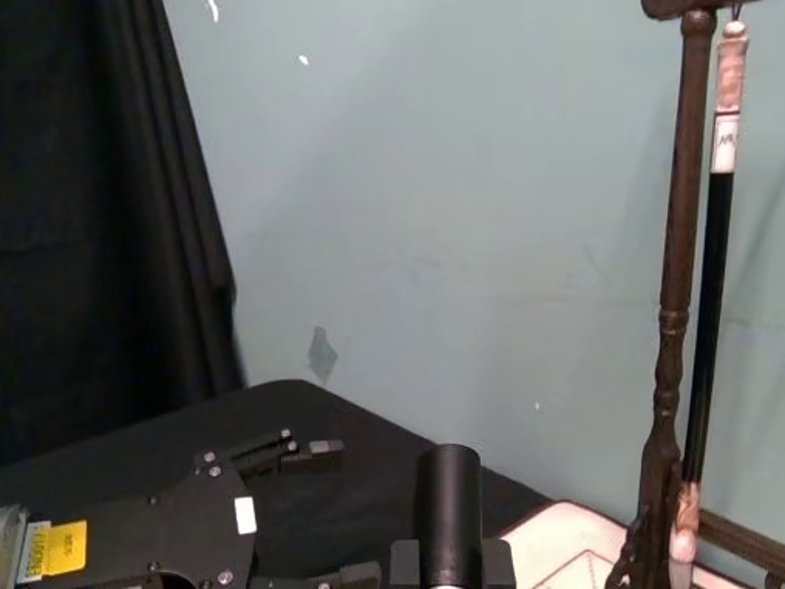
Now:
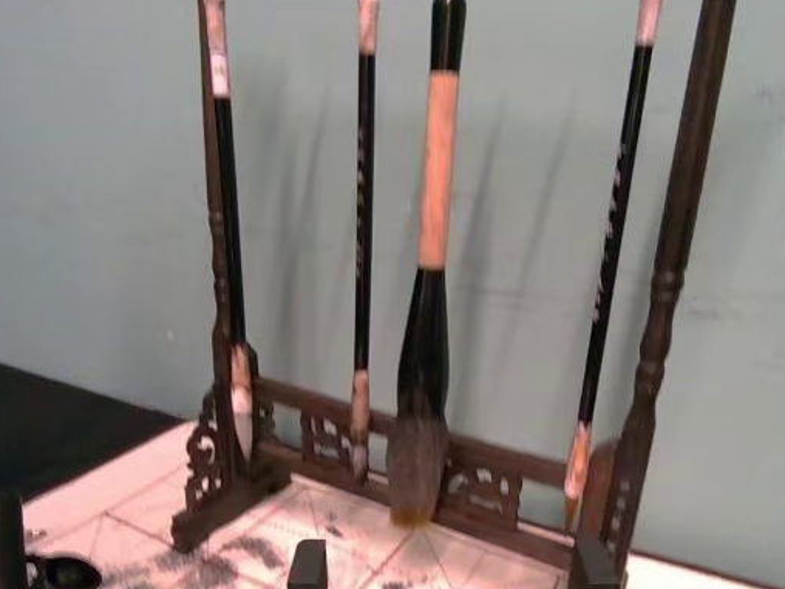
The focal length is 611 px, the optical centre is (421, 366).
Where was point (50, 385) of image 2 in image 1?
[405, 438]
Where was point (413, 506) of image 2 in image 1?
out of view
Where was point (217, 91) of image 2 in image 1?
[719, 165]
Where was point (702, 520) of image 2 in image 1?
out of view
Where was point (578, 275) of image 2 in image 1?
out of view
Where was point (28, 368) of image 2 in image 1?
[383, 415]
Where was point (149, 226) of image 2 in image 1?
[524, 289]
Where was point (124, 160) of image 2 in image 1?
[503, 218]
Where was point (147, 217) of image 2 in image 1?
[524, 279]
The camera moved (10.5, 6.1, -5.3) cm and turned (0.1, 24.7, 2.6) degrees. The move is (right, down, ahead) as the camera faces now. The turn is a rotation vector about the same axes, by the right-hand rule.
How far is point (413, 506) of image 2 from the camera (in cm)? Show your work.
In image 1: out of view, so can't triangulate
Depth ~ 31.2 cm
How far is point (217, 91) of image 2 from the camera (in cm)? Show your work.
In image 1: (719, 165)
Lens distortion: small
Corrected for the turn = (719, 165) rotated by (-0.1, -24.7, -2.6) degrees = (427, 180)
Disparity in x = 427 - 217 = 210 px
Pixels from centre = 427 - 421 = 6 px
Depth = (focal length * move right - pixels from centre * move ahead) / disparity = (611 * 10.5 - 6 * (-5.3)) / 210 = (6415.5 - (-31.8)) / 210 = 6447.3 / 210 = 30.7 cm
